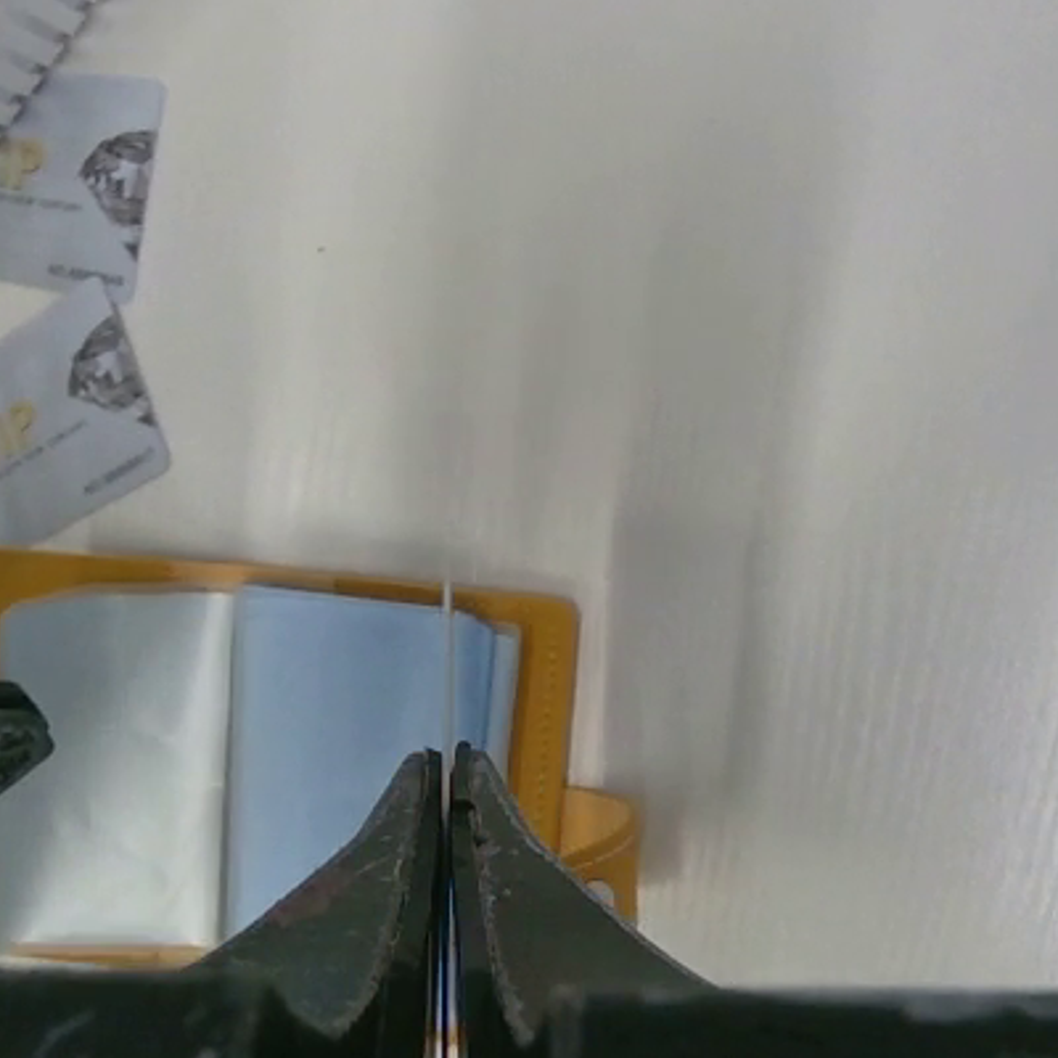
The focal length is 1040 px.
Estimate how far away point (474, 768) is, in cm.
13.3
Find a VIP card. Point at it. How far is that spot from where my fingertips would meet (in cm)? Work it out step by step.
Where the fingertips would meet: pixel (449, 774), depth ~ 14.9 cm
VIP card: pixel (48, 215), depth ~ 26.7 cm
Ahead = object depth - fingertip depth = 26.7 - 14.9 = 11.8 cm
Right of the fingertips ~ -10.7 cm
Down from the fingertips ~ -12.8 cm
Straight-line distance = sqrt(ahead**2 + right**2 + down**2) = sqrt(11.8**2 + (-10.7)**2 + (-12.8)**2) = 20.4 cm
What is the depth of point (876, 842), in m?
0.202
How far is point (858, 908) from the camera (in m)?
0.204
